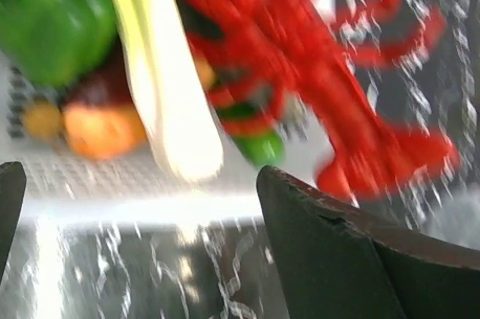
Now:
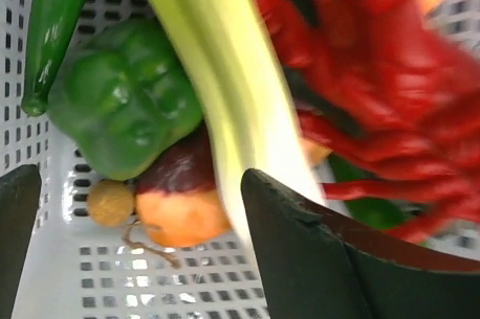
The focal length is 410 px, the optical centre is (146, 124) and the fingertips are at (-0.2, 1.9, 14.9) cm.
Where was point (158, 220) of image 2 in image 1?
[82, 133]
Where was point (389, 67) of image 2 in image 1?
out of view
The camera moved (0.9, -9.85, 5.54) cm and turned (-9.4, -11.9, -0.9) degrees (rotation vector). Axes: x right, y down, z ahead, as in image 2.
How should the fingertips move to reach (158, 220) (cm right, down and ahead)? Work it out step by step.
In image 1: (82, 133)
Lens distortion: small
With the camera's turn undone = (82, 133) rotated by (9.4, 11.9, 0.9) degrees = (168, 65)
Shift in y = 65 − 220 = -155 px
Pixels from centre = 65 − 124 = -59 px
Depth = (focal length × move down − pixels from centre × move ahead) / shift = (410 × (-9.85) − (-59) × 5.54) / (-155) = (-4038.5 − (-326.86)) / (-155) = -3711.64 / (-155) = 23.9 cm
Right of the camera = (x − centre x) × depth / focal length = (158 − 146) × 23.9 / 410 = 0.7 cm
Down from the camera = (y − centre y) × depth / focal length = (220 − 124) × 23.9 / 410 = 5.6 cm
Offset = (right, down, depth) − fingertips = (0.7, 5.6, 23.9) − (-0.2, 1.9, 14.9) = (0.9, 3.7, 9.0) cm
Would the fingertips close on that exact spot? no
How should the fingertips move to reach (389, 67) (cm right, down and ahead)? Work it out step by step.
In image 1: out of view, so can't triangulate
Depth ≈ 14.4 cm
Right of the camera = (x − centre x) × depth / focal length = (389 − 146) × 14.4 / 410 = 8.5 cm
Down from the camera = (y − centre y) × depth / focal length = (67 − 124) × 14.4 / 410 = -2.0 cm
Offset = (right, down, depth) − fingertips = (8.5, -2.0, 14.4) − (-0.2, 1.9, 14.9) = (8.7, -3.9, -0.5) cm
Would the fingertips close on that exact spot? no
